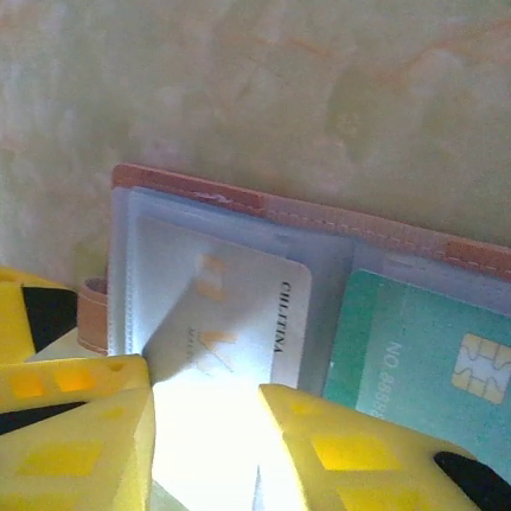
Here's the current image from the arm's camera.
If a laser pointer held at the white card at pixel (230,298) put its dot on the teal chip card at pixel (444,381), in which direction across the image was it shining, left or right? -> right
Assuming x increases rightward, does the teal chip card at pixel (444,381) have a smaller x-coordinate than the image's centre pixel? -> no
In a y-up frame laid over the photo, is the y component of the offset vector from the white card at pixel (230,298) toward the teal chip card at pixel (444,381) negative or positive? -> negative
